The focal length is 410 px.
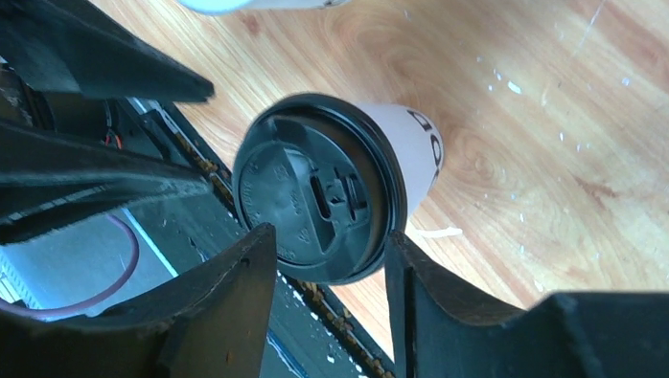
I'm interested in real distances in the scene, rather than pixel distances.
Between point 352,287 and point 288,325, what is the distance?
9.0 centimetres

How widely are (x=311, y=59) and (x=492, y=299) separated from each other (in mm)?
249

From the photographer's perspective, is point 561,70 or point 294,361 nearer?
point 561,70

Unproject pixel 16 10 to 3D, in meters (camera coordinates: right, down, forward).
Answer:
(-0.102, -0.057, 0.133)

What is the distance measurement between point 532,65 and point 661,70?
0.060 metres

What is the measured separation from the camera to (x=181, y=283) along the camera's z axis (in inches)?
3.60

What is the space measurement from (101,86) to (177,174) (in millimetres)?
52

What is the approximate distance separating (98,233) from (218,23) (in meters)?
0.326

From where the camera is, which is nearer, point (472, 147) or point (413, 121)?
point (413, 121)

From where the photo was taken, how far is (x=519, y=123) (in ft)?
0.780

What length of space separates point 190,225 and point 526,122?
1.060 feet

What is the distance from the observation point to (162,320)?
0.064m

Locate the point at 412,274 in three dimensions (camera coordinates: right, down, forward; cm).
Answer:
(1.8, 2.0, 9.5)

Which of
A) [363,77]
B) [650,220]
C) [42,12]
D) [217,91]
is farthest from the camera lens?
[217,91]

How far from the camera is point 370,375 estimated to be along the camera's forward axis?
356 millimetres

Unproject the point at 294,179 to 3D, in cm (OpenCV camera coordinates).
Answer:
(-1.7, -0.4, 17.5)

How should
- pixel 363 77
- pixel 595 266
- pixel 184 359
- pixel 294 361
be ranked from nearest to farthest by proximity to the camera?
pixel 184 359 < pixel 595 266 < pixel 363 77 < pixel 294 361

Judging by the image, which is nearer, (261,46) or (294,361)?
(261,46)

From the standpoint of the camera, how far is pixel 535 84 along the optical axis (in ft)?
0.749

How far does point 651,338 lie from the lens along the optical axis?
0.103ft

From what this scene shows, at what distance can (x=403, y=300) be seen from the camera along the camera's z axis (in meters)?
0.095

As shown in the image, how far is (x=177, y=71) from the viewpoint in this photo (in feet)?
0.570

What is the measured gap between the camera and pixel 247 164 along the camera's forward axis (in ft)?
0.606
